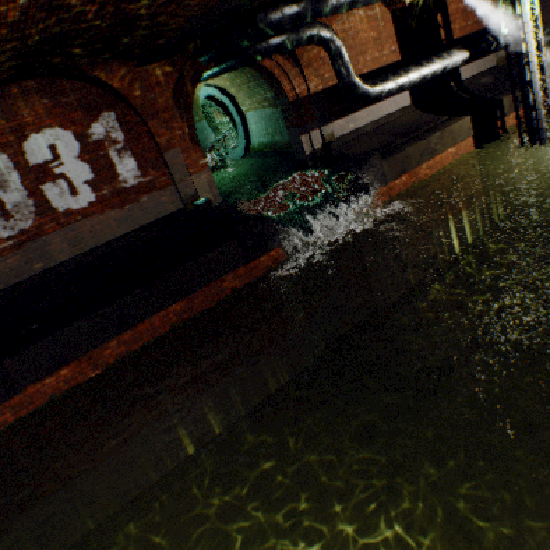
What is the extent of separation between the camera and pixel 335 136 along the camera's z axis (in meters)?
14.2

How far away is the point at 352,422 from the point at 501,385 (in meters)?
3.79

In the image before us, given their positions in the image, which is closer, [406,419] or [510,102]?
[406,419]

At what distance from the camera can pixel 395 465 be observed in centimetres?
1024

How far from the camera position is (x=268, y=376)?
12119mm

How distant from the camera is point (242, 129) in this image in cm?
1747

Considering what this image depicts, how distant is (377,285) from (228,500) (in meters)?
6.70

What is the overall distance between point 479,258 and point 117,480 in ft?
40.1

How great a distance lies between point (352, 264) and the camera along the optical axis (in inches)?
513

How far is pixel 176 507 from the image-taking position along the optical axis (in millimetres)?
10835

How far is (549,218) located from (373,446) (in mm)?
9205

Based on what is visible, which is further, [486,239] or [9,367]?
[486,239]

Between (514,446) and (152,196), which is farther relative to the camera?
(152,196)

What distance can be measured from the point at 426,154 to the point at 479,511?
934cm

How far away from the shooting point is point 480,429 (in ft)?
34.1

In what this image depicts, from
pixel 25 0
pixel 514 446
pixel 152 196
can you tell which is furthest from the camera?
pixel 152 196

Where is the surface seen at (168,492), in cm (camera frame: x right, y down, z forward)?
(-230, 469, 1104)

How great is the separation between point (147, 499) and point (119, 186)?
7167mm

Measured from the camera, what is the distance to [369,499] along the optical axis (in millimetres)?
9896

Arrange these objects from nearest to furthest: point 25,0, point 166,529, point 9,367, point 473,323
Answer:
point 25,0 → point 9,367 → point 166,529 → point 473,323

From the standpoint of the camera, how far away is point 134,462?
1078 cm

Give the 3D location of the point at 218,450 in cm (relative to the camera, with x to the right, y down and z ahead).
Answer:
(-127, 404, 1157)

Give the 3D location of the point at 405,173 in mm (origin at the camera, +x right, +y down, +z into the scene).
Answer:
(4040, -3150, 13104)
